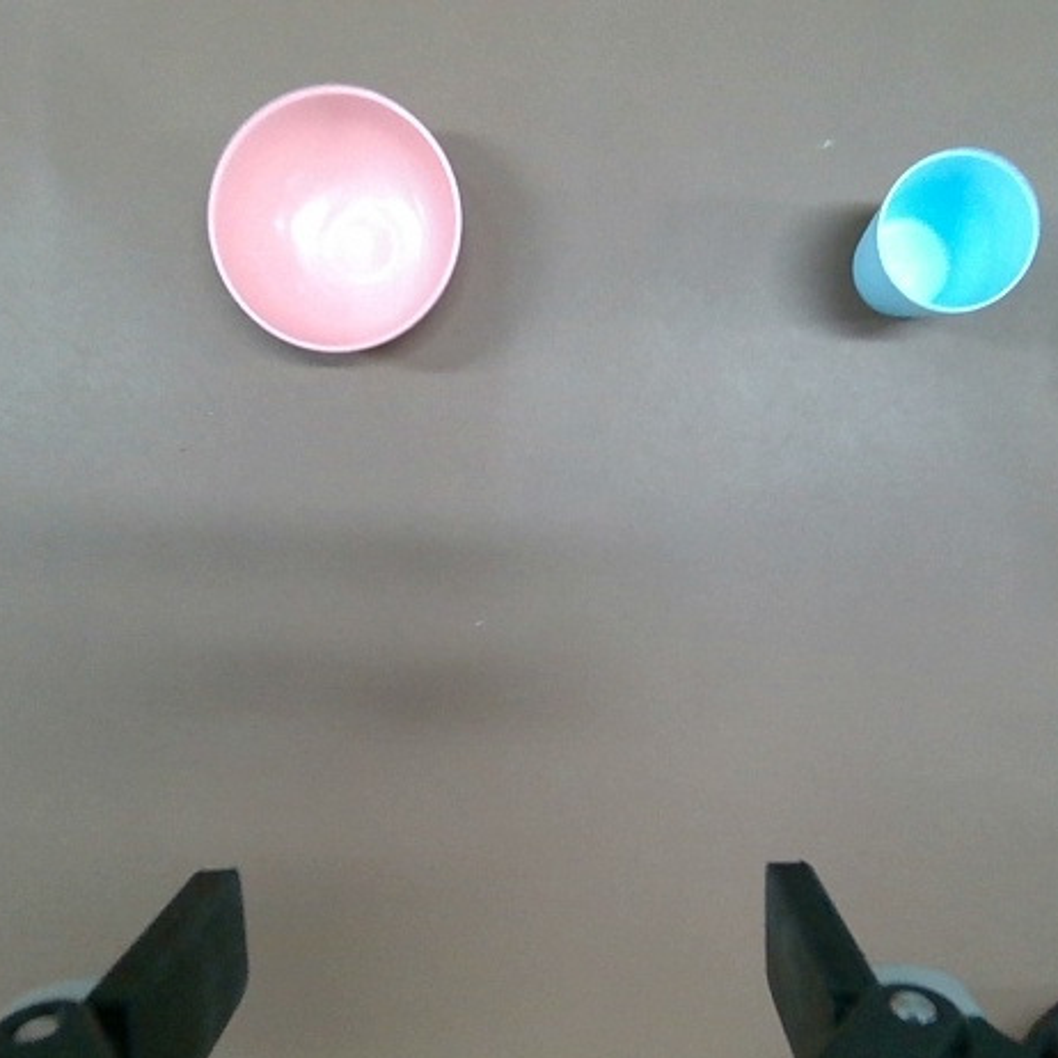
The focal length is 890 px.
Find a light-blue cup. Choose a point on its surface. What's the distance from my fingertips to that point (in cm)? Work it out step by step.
Where the fingertips would meet: at (508, 875), depth: about 16.4 cm
Light-blue cup: at (951, 241), depth: about 48.2 cm
Forward = object depth - fingertip depth = 48.2 - 16.4 = 31.8 cm
Right of the fingertips: about 22.1 cm
Down from the fingertips: about -23.0 cm
Distance = sqrt(forward^2 + right^2 + down^2) = sqrt(31.8^2 + 22.1^2 + (-23.0)^2) = 45.0 cm
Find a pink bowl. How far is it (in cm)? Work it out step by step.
Position in the image: (335, 193)
Opposite edges: (335, 85), (335, 351)
Size in pixels = 351 - 85 = 266 px
Real size: about 13.5 cm
Distance = focal length * real size / size in pixels = 890 * 13.5 / 266 = 45.2 cm
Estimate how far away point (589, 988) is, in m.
0.556
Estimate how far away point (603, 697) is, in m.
0.533
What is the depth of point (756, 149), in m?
0.494
